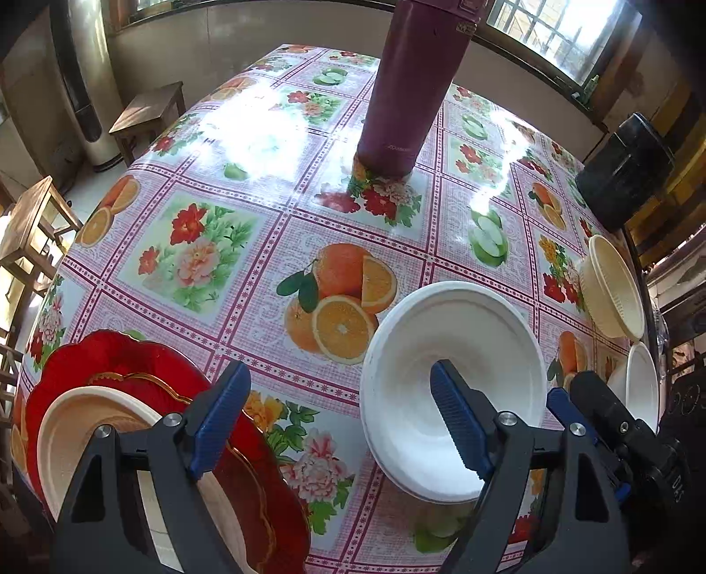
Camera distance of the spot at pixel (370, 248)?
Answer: From the lens, the spot at pixel (370, 248) is about 211 millimeters away.
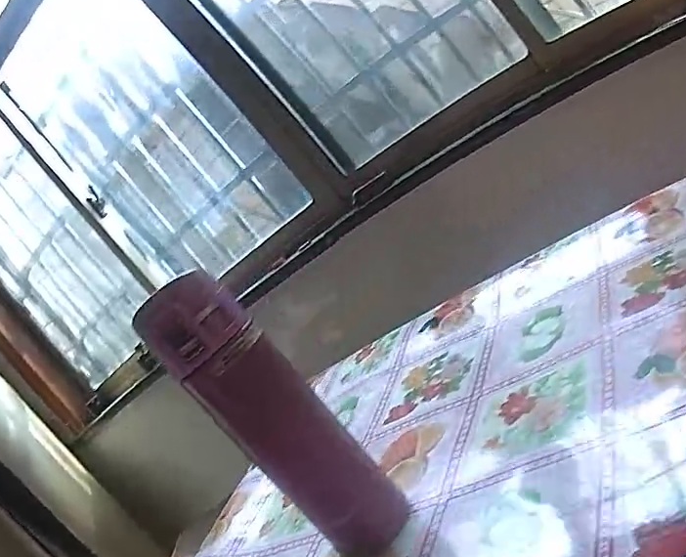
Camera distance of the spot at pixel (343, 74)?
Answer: From the lens, the spot at pixel (343, 74) is about 1531 millimeters away.
